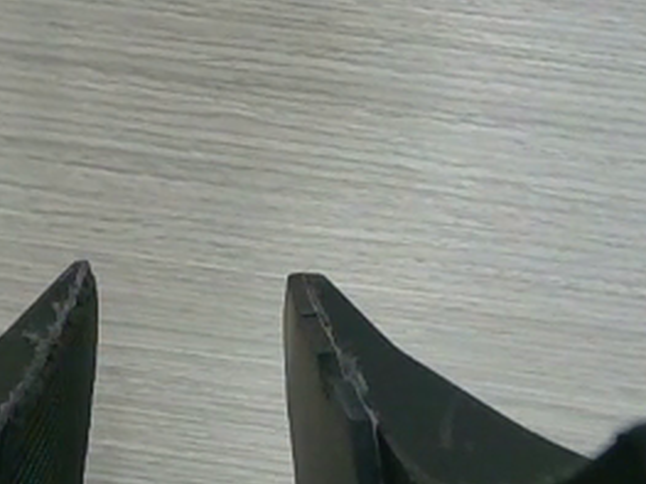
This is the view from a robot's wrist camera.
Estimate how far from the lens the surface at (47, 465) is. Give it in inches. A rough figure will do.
Looks like 4 inches.
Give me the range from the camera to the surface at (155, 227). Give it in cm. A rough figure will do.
Its depth is about 29 centimeters.
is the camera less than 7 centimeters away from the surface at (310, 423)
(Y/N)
N
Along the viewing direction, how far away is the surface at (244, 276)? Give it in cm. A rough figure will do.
The camera is 30 centimeters from the surface at (244, 276).
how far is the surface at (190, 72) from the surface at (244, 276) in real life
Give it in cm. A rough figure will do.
Best guess: 7 centimeters.
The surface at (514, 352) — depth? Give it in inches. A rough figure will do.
12 inches.
